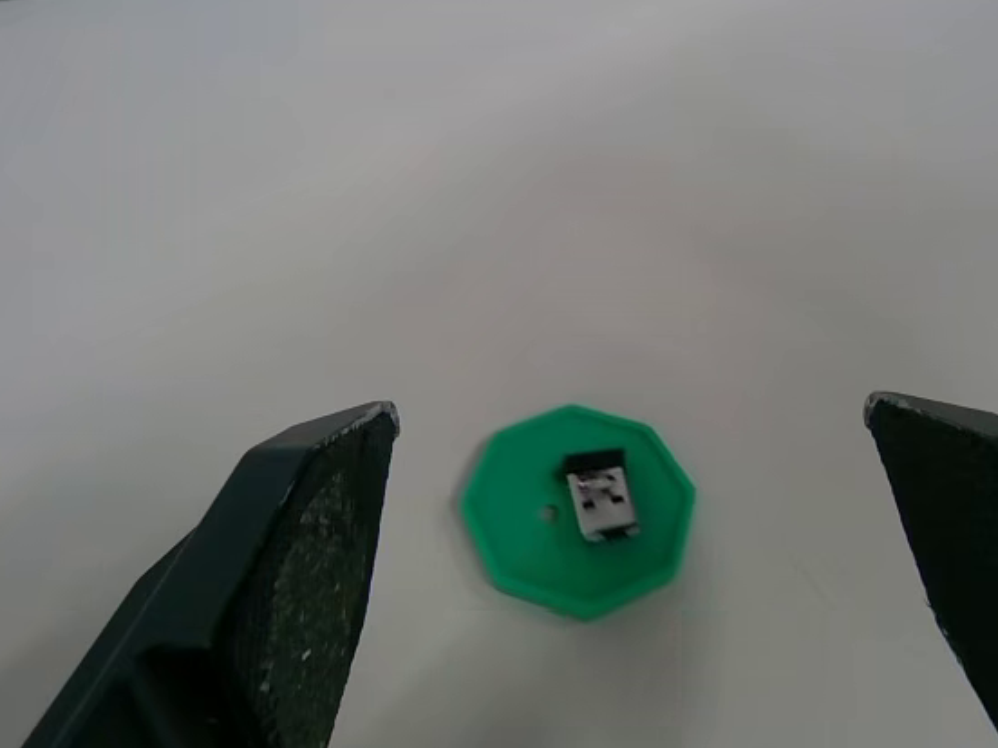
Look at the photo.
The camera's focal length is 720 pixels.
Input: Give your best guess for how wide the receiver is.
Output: Width-wise, the receiver comes in at 1.3 cm.
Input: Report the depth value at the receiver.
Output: The scene depth at the receiver is 15.5 cm.
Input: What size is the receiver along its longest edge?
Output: The estimate for the length of the receiver is 2.0 cm.
